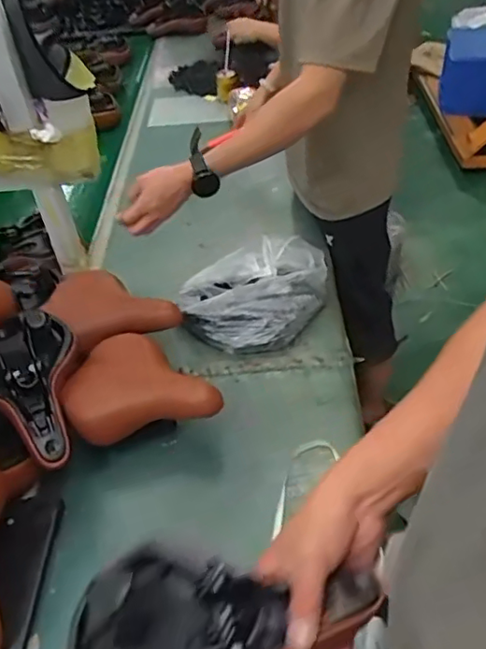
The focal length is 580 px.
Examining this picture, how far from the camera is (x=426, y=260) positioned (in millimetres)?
2208

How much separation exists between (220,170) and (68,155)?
30.2cm

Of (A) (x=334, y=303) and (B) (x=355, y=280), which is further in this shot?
(B) (x=355, y=280)

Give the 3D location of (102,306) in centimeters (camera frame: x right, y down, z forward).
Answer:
(-24.3, -3.3, 100.9)

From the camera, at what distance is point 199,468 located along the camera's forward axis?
34.90 inches

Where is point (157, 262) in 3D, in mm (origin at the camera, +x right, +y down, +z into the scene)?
(-187, -138, 1272)

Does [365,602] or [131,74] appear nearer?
[365,602]

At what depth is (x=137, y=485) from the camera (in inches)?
34.12

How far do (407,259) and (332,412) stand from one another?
1426 millimetres

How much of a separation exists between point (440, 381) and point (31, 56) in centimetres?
76.7

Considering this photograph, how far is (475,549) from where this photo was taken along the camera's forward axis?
28.5cm

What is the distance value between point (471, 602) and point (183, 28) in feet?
8.107

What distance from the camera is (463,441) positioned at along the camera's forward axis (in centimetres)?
31.1

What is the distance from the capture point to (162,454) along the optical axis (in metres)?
0.906

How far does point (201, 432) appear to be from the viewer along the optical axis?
0.925m

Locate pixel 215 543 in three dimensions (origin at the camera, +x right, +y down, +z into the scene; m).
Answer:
(-0.037, 0.298, 0.812)

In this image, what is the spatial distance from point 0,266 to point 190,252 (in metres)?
0.397

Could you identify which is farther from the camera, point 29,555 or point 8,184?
point 8,184

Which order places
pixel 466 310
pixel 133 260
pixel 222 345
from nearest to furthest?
pixel 222 345, pixel 133 260, pixel 466 310

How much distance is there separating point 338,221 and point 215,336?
1.238 ft

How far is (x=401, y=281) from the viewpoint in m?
2.161

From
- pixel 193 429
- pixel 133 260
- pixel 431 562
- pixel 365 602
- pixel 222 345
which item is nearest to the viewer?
pixel 431 562

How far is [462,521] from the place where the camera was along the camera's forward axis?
0.301 meters
